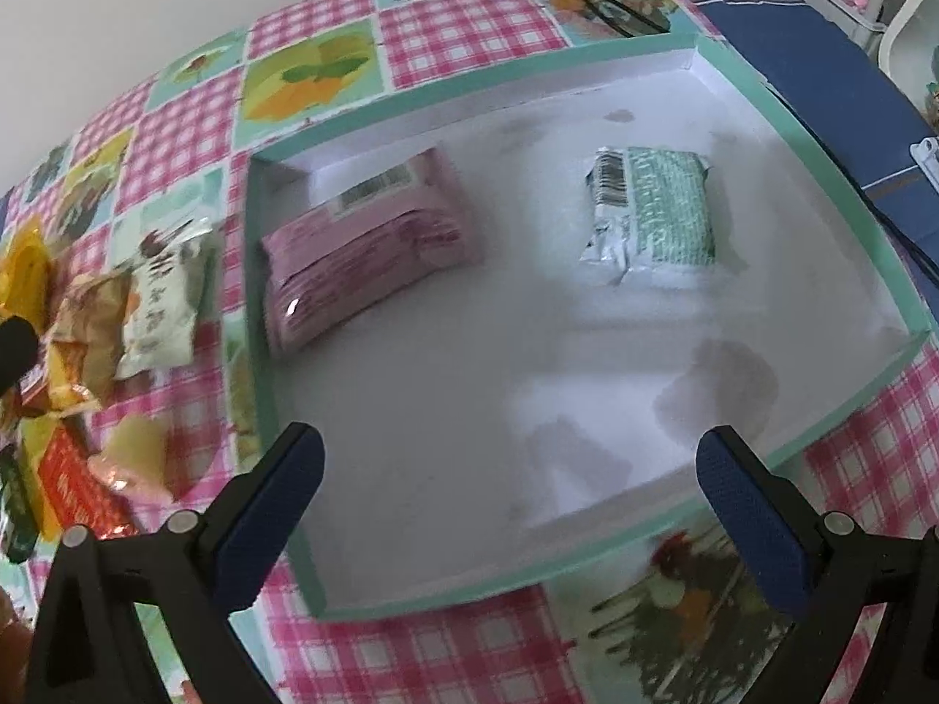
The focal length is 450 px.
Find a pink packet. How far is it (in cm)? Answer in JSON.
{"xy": [403, 226], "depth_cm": 17.4}
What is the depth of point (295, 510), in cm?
8.5
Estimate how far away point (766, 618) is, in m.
0.122
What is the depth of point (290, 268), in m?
0.172
